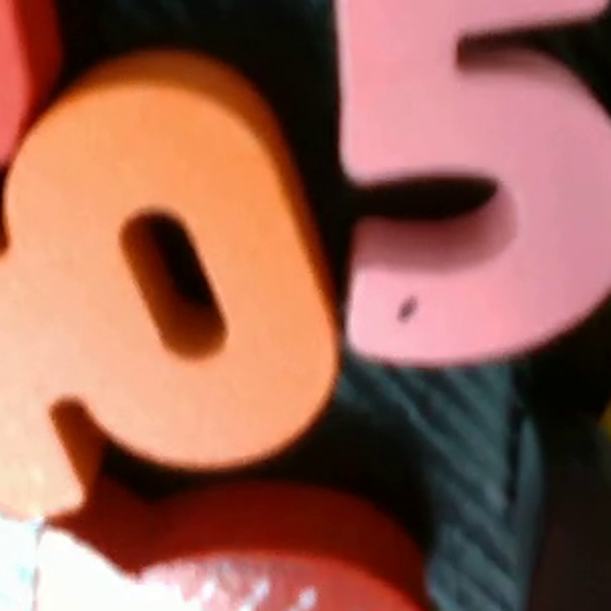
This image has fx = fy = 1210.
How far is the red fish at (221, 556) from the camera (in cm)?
11.5
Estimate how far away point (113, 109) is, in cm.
9.6
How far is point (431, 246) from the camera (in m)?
0.102
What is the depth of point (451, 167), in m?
0.095
